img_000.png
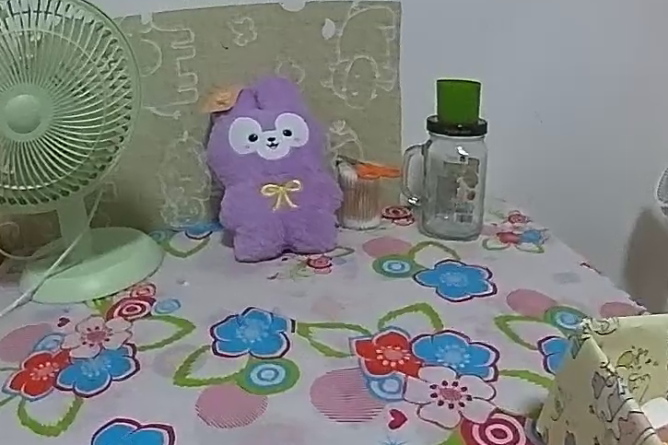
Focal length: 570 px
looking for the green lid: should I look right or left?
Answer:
right
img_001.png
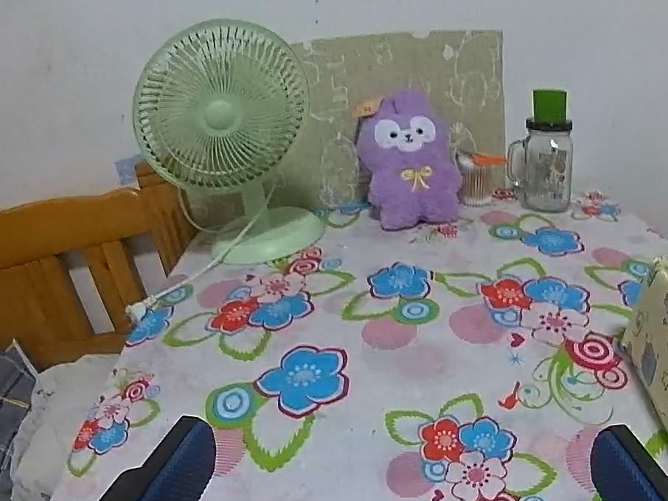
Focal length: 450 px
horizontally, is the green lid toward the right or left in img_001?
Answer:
right
